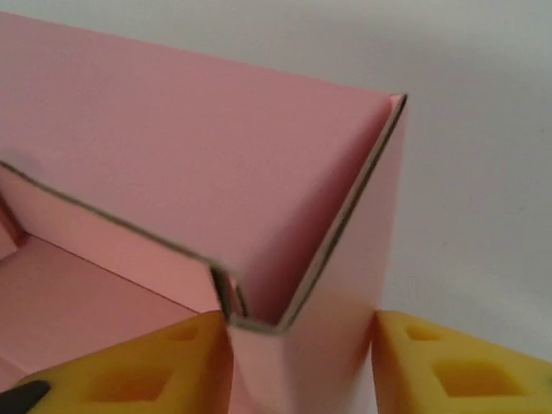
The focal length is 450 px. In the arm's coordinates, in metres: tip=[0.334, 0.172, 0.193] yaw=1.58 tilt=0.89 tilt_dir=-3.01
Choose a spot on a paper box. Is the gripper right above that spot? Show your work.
Paper box: pixel (128, 187)
Going straight down, the gripper lands at: (307, 329)
Offset right in the image: about -0.031 m
Offset up in the image: about 0.024 m
Image right, in the arm's axes = (cos(yaw), sin(yaw)) = (cos(1.58), sin(1.58)) = (-0.009, 1.000)
Image up, in the arm's axes = (-sin(yaw), cos(yaw)) = (-1.000, -0.009)
Move = offset right * image right + offset up * image up = -0.031 * (-0.009, 1.000) + 0.024 * (-1.000, -0.009) = (-0.024, -0.031) m
Target = tip + move = (0.334, 0.172) + (-0.024, -0.031) = (0.310, 0.141) m
Length of the move = sqrt((-0.024)^2 + (-0.031)^2) = 0.039 m
Lined up (within 0.02 m)? 0.039 >= 0.02, so no
